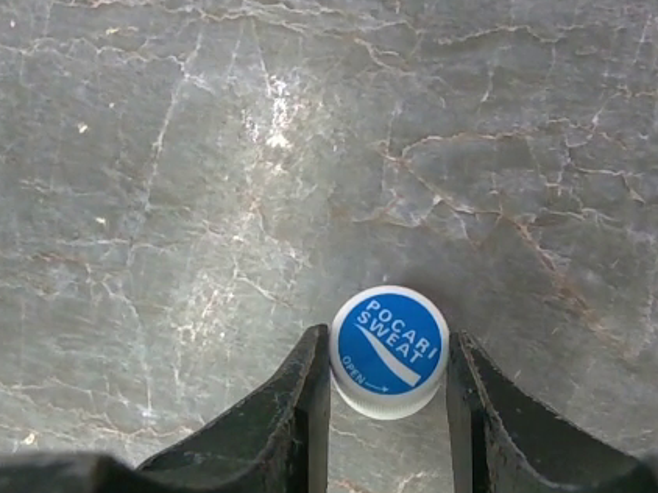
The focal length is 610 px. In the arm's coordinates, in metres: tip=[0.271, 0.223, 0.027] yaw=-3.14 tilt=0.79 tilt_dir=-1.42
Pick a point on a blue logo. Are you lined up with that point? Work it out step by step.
Blue logo: at (390, 344)
Where the gripper would land if it went straight down: (390, 344)
Error right in the image ≈ 0.001 m
Error up in the image ≈ 0.001 m
Image right, in the arm's axes = (cos(yaw), sin(yaw)) = (cos(-3.14), sin(-3.14)) = (-1.000, -0.002)
Image up, in the arm's axes = (-sin(yaw), cos(yaw)) = (0.002, -1.000)
Move = error right × image right + error up × image up = 0.001 × (-1.000, -0.002) + 0.001 × (0.002, -1.000) = (-0.001, -0.001) m
Goal = tip + move = (0.271, 0.223) + (-0.001, -0.001) = (0.270, 0.222) m
Distance to move = √((-0.001)² + (-0.001)²) = 0.001 m
Lined up (within 0.02 m)? 0.001 < 0.02, so yes
